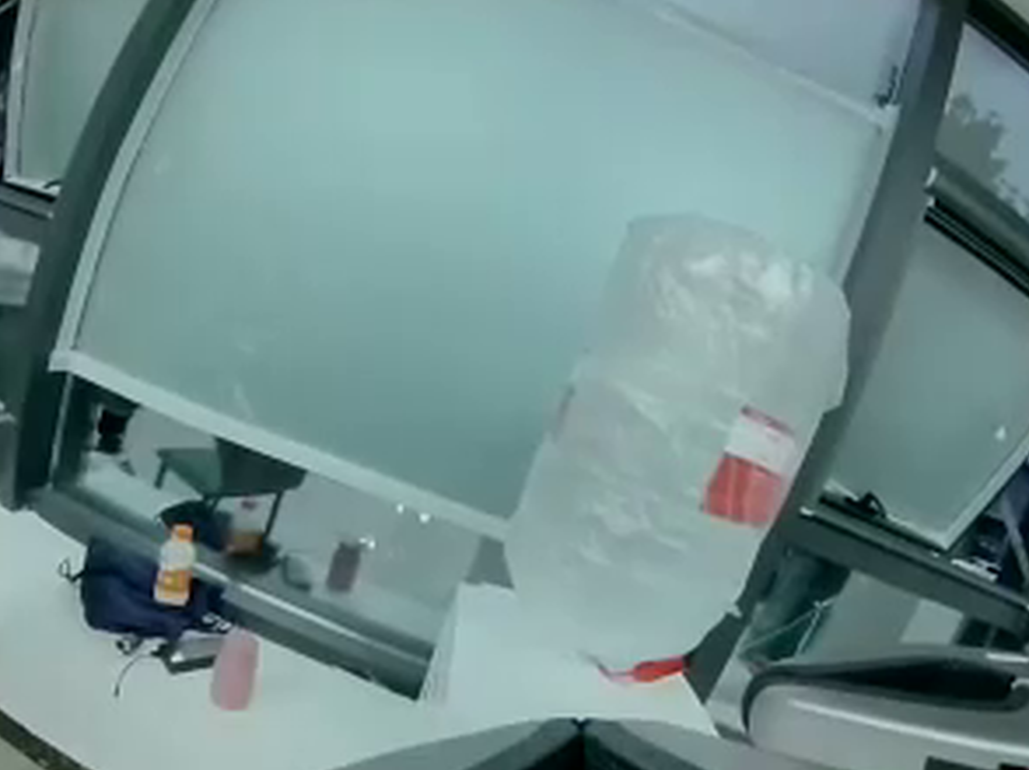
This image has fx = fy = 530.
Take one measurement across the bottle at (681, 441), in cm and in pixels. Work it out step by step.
Physical size: about 42.3 cm
Edges: (591, 660), (763, 243)
Apparent size = sqrt((763 - 591)^2 + (660 - 243)^2) = 451 px
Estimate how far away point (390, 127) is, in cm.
96.0
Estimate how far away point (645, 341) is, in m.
0.456
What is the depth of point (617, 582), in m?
0.470
